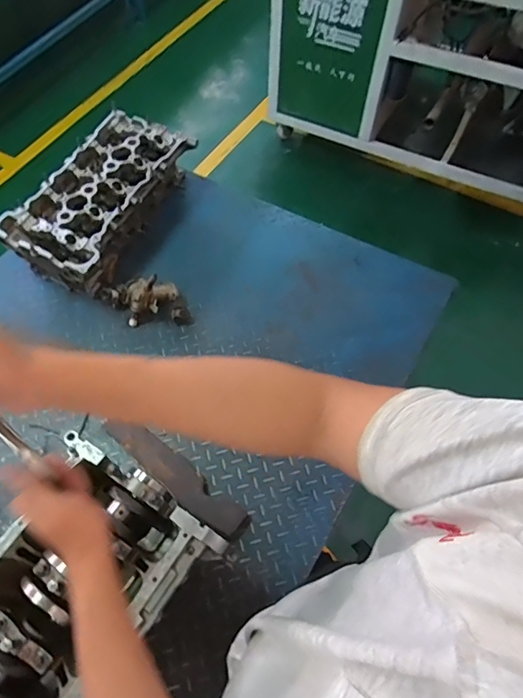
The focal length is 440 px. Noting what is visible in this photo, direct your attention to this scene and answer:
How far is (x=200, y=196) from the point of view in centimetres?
126.4

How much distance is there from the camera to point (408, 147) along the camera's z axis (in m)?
2.508

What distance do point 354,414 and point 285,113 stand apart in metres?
2.358

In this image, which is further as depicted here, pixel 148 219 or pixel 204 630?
pixel 148 219

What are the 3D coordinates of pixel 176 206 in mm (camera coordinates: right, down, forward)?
(-243, -391, 1267)

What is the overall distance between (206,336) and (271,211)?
409 mm

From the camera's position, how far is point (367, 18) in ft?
6.400

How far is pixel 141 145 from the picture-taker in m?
1.214

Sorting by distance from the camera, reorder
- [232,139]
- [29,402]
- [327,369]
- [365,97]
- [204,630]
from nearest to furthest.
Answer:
[29,402], [204,630], [327,369], [365,97], [232,139]

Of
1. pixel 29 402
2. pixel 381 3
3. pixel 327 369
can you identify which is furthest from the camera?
pixel 381 3

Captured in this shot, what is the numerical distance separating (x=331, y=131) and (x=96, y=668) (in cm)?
251.0

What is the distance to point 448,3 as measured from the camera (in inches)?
75.31

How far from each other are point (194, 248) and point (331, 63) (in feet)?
4.723

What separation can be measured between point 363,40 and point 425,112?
486 millimetres

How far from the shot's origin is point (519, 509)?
0.786 feet

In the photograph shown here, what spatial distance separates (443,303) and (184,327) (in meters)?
0.629

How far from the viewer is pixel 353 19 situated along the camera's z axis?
78.55 inches

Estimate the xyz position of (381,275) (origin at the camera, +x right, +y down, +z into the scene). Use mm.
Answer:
(295, -178, 1167)

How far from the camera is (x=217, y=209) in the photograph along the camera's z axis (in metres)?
1.226

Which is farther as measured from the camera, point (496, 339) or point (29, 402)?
point (496, 339)

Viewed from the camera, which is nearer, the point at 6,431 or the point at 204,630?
the point at 6,431

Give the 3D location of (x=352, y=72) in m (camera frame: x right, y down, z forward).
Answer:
(0.389, -1.209, 2.130)

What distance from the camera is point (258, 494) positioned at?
0.878m
